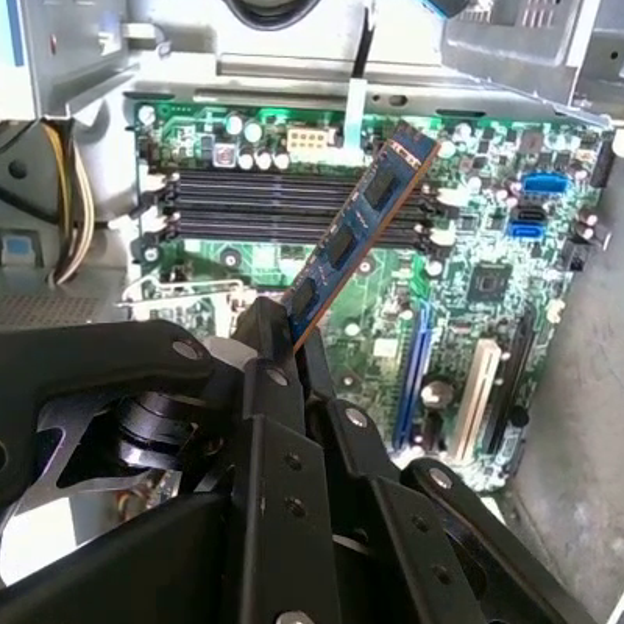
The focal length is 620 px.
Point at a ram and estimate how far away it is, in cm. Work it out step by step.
Location: (368, 216)
Endpoints: (289, 323), (423, 133)
Size in the image = sqrt((423 - 289)**2 + (323 - 133)**2) = 232 px
Actual size ~ 5.2 cm
Distance from the camera = focal length * actual size / size in the image = 620 * 5.2 / 232 = 13.9 cm
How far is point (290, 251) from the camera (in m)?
0.340
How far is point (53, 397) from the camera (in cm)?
8.8
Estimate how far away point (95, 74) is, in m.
0.221
